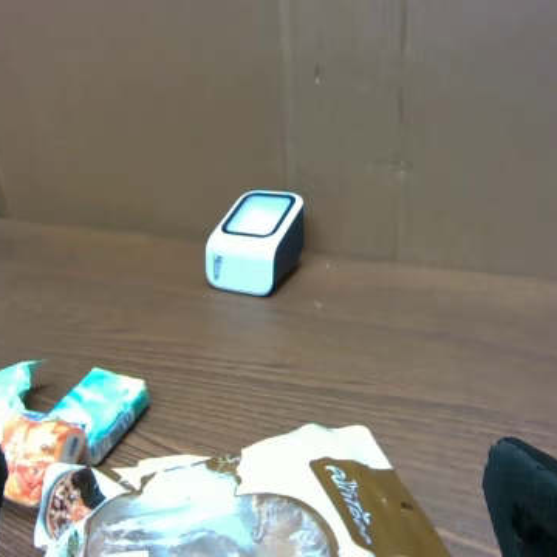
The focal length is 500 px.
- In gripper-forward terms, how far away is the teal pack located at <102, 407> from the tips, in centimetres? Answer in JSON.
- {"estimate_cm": 22}
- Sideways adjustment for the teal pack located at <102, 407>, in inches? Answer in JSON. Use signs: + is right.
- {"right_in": -4}
